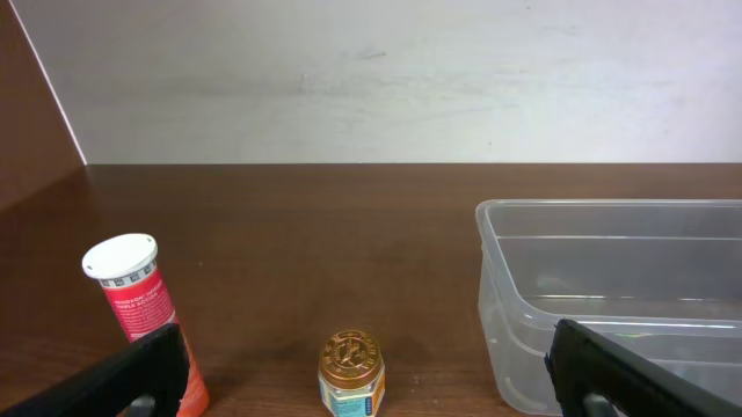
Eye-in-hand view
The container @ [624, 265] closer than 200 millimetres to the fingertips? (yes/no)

no

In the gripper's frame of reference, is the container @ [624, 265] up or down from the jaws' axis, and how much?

down by 109 millimetres

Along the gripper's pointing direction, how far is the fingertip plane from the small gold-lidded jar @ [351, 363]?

100 millimetres

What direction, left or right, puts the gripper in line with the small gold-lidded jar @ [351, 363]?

left

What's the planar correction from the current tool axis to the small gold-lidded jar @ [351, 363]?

left by 12 millimetres / down by 120 millimetres

